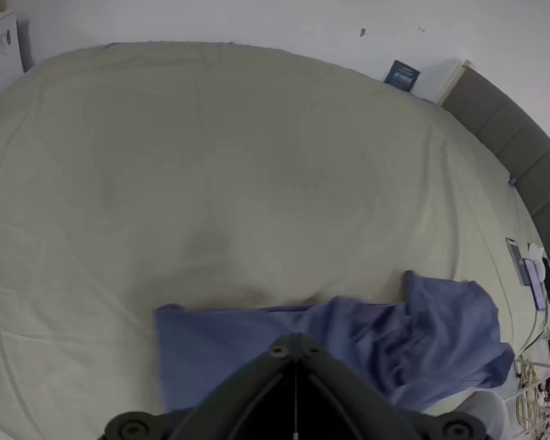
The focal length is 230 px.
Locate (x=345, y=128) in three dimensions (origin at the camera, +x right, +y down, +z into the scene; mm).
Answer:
(158, -213, 498)

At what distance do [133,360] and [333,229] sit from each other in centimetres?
28.7

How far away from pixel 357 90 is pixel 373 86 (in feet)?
0.576

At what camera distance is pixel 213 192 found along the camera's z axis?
12.20 inches

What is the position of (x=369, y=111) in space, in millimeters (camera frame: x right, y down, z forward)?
(268, -322, 601)

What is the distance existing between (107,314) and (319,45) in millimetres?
1164

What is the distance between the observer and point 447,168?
0.519m

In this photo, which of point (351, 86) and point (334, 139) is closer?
point (334, 139)

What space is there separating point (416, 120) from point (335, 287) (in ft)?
2.372

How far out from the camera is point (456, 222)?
396mm

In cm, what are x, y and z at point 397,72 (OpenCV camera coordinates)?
(61.1, -78.5, 95.0)

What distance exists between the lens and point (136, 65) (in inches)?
21.51

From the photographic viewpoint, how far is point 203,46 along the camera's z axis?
2.442ft

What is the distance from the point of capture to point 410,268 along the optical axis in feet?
0.988

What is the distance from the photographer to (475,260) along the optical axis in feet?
1.139

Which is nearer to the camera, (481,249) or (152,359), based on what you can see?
(152,359)

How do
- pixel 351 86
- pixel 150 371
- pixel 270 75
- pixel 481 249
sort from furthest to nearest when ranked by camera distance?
1. pixel 351 86
2. pixel 270 75
3. pixel 481 249
4. pixel 150 371

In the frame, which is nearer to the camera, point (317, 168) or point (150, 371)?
point (150, 371)

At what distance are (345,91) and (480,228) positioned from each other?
0.563 meters

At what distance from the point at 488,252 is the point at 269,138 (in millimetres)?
532

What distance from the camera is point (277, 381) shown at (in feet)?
0.214

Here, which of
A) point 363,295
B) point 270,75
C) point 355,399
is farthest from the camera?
point 270,75

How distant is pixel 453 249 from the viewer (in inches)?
13.72
